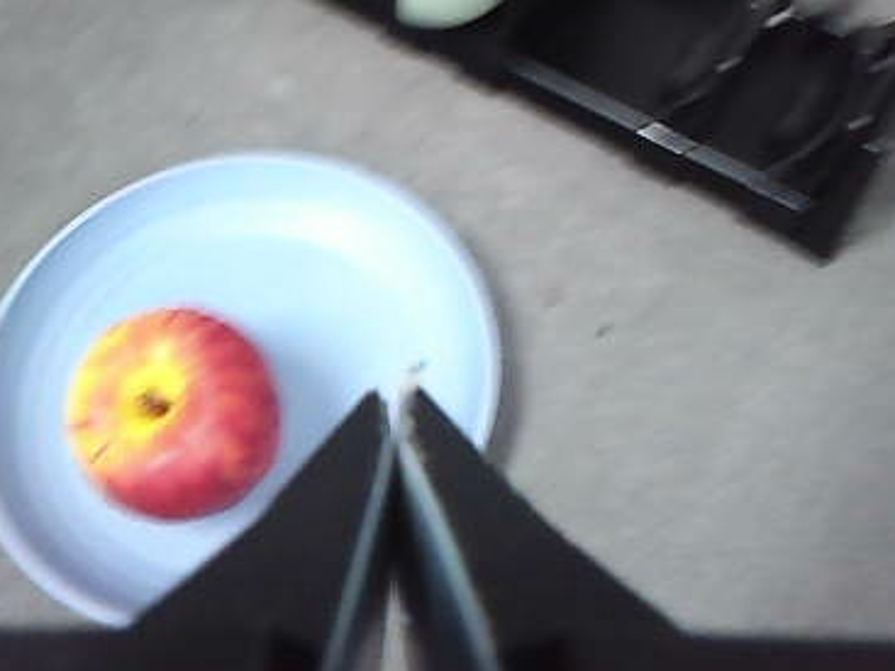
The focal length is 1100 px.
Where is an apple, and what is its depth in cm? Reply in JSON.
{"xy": [171, 398], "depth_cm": 36.4}
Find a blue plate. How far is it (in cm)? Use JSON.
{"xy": [323, 259], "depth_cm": 47.2}
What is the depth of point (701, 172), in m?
0.470
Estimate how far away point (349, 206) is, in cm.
47.1
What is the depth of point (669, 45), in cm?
51.5
